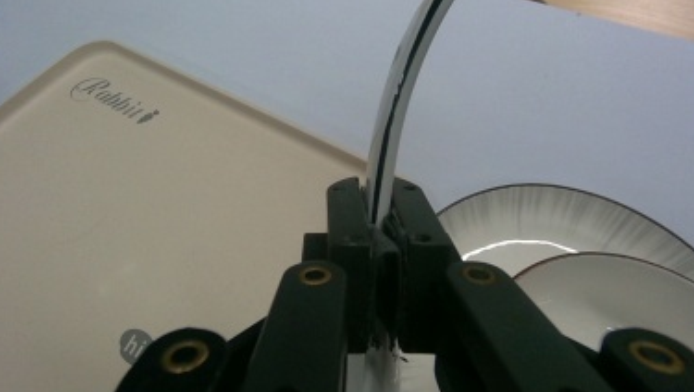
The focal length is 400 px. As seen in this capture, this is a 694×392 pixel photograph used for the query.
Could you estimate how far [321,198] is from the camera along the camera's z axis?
0.284 meters

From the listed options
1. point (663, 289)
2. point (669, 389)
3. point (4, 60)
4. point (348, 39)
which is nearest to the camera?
point (669, 389)

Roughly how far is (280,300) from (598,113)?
32.2cm

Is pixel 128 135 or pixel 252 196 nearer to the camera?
pixel 252 196

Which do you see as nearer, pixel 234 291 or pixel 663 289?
pixel 663 289

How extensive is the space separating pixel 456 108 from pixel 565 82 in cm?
9.1

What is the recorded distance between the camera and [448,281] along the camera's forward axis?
0.233ft

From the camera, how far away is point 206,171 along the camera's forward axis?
1.000ft

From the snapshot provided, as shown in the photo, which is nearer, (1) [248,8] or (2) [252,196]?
(2) [252,196]

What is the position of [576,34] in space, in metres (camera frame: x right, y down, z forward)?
(0.197, -0.140, 0.347)

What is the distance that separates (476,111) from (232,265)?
215 millimetres

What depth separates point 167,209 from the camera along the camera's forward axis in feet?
0.954

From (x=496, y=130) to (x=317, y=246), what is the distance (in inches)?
9.98

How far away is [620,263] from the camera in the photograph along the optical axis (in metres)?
0.178

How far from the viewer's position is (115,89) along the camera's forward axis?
35.8 centimetres

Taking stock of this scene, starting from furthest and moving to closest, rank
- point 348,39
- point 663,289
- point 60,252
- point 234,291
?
point 348,39 > point 60,252 > point 234,291 > point 663,289

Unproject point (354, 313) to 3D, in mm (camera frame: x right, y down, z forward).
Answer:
(1, 23, 78)

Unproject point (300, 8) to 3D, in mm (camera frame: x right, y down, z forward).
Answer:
(-47, -189, 398)

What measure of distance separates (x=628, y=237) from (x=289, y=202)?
209 mm

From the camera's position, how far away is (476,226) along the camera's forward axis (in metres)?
0.248

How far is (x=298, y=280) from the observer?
0.232 ft

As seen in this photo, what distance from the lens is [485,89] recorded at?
1.067 ft

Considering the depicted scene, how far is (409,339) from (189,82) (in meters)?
0.331
